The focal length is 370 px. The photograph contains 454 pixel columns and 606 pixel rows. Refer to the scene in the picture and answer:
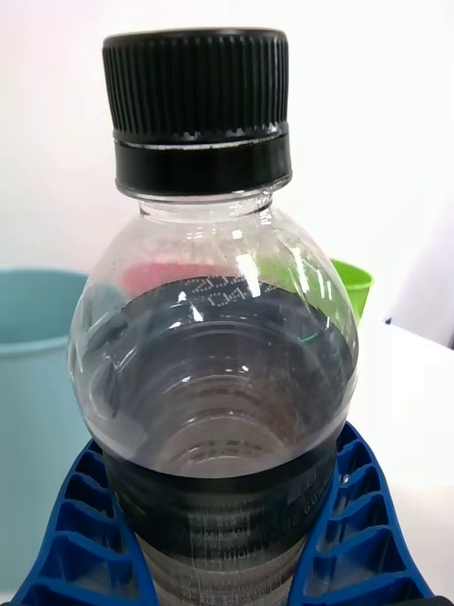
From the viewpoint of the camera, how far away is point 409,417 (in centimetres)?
57.8

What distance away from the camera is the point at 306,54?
1.618 feet

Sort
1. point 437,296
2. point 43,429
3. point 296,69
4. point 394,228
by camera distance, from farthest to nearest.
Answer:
1. point 437,296
2. point 394,228
3. point 296,69
4. point 43,429

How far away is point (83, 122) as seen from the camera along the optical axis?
1.175 feet

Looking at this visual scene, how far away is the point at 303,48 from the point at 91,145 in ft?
1.049

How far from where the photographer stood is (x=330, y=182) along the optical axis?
613mm

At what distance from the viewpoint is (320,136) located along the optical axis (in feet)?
1.846

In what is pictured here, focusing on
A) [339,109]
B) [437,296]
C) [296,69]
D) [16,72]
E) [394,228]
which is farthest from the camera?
[437,296]

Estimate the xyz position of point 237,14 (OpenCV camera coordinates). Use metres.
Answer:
(0.014, -0.328, 0.416)

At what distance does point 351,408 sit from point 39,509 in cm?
45.8

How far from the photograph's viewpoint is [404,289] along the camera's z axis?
0.935 metres

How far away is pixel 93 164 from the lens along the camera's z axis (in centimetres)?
37.7

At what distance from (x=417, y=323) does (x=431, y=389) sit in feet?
1.488

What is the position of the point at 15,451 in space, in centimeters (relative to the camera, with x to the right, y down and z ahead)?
(-14.0, 9.7, 24.6)

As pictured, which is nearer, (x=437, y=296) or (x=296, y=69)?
(x=296, y=69)

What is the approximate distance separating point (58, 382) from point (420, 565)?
368mm

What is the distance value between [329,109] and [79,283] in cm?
44.9

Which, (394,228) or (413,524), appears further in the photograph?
(394,228)

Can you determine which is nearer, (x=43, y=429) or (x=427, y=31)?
(x=43, y=429)

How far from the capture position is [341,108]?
56.7 cm

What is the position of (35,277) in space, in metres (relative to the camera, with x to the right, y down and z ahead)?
(-0.179, -0.025, 0.348)

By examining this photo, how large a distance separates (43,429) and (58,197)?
23.0cm

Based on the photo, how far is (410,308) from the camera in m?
1.001
